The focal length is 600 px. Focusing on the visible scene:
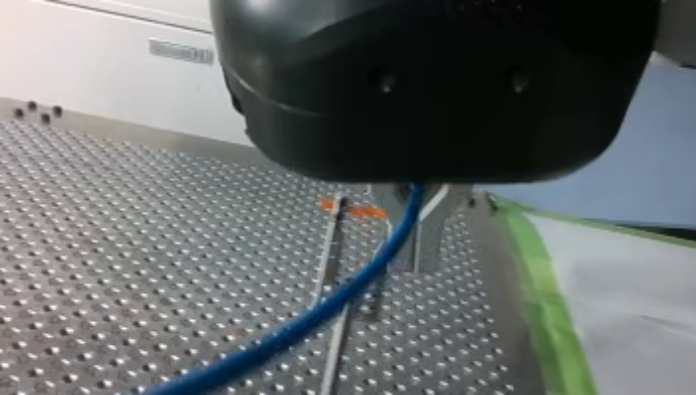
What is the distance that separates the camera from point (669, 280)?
25.19 inches

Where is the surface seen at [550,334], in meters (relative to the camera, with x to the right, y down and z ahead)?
(0.168, 0.114, 0.492)

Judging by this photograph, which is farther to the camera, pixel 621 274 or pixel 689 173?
pixel 689 173

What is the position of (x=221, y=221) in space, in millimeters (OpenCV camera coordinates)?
(-118, 22, 565)

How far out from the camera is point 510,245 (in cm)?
63.6

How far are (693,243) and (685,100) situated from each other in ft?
1.239

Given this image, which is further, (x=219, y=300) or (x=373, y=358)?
(x=219, y=300)

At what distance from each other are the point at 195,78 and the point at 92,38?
0.639 ft

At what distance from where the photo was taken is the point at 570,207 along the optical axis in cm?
78.0

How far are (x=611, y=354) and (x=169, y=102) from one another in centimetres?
96.2

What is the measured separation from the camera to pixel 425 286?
52.5 cm

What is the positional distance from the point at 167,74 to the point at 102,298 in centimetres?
82.8

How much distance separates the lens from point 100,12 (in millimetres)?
1145

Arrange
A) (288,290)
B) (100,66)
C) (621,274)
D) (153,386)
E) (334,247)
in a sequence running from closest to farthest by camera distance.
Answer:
(334,247) < (153,386) < (288,290) < (621,274) < (100,66)

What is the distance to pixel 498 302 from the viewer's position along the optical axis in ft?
1.719

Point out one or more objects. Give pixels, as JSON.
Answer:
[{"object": "blue cable", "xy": [270, 344]}]

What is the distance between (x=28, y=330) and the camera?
39.0 cm

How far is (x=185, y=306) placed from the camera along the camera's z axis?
0.439 metres
